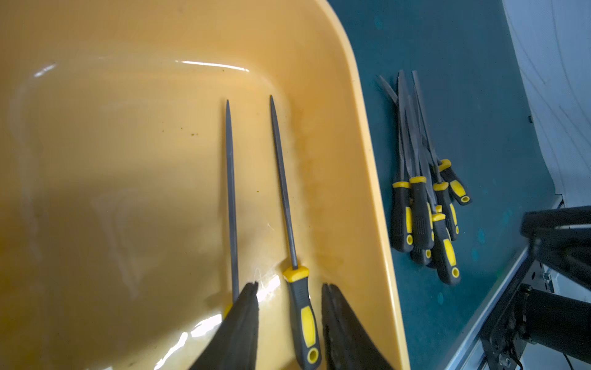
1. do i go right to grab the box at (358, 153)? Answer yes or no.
Yes.
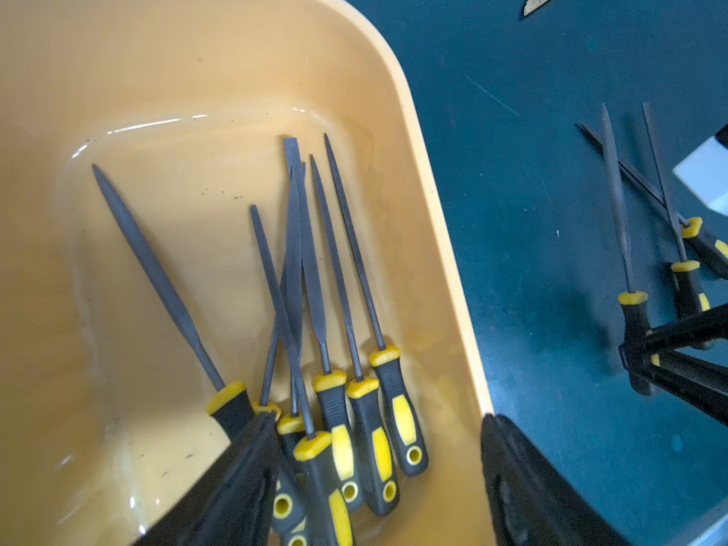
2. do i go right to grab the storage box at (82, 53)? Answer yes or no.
No.
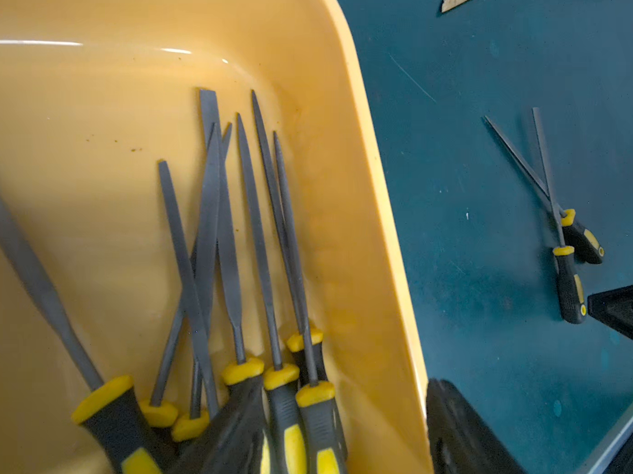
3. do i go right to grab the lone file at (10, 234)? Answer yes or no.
No.
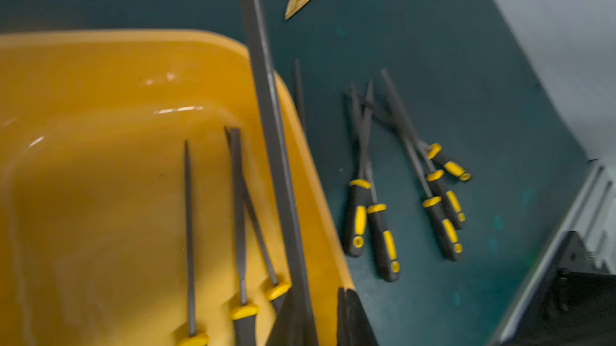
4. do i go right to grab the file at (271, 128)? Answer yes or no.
No.
